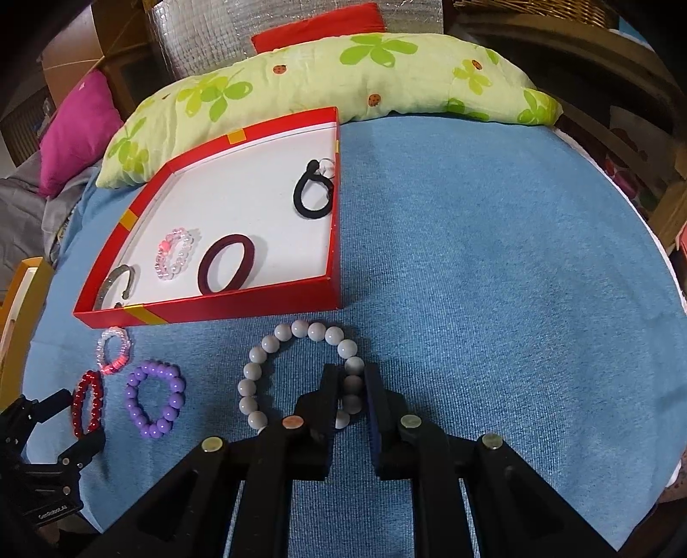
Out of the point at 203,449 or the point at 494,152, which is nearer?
the point at 203,449

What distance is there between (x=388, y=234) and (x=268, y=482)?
0.16m

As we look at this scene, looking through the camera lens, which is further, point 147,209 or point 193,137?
point 193,137

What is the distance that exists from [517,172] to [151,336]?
357 millimetres

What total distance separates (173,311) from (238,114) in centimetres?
29.7

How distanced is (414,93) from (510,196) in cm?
19.5

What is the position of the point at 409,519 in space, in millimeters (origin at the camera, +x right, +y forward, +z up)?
(28, 86, -97)

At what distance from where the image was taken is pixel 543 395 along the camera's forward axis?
10.1 centimetres

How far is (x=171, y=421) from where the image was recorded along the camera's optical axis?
0.396ft

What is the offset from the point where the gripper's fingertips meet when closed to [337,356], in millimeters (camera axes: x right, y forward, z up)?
(-6, 2, 9)

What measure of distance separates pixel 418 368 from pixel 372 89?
32.3cm

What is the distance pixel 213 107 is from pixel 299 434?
41.7 centimetres

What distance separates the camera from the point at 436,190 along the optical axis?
7.59 inches

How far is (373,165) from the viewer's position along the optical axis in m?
0.22

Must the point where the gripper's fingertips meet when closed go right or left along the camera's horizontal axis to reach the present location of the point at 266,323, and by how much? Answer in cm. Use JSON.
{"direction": "left", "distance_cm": 4.8}

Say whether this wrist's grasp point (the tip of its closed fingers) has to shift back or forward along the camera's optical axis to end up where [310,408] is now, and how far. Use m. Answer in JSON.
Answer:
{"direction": "back", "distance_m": 0.040}

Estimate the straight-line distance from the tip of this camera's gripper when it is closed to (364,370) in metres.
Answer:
0.02

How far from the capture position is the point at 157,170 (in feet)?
1.01

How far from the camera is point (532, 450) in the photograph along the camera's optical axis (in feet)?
0.29

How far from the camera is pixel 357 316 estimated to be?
0.14 m

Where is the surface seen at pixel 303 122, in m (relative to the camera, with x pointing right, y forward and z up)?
(-0.056, 0.269, 0.224)

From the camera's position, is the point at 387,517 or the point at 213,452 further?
the point at 387,517

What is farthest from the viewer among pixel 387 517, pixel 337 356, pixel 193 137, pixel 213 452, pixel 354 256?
pixel 193 137

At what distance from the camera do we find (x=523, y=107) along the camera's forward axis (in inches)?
9.67

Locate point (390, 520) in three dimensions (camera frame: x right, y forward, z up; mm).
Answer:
(19, 87, -97)

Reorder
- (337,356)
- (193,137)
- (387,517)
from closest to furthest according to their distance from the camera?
(387,517) < (337,356) < (193,137)

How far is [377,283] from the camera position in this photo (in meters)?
0.15
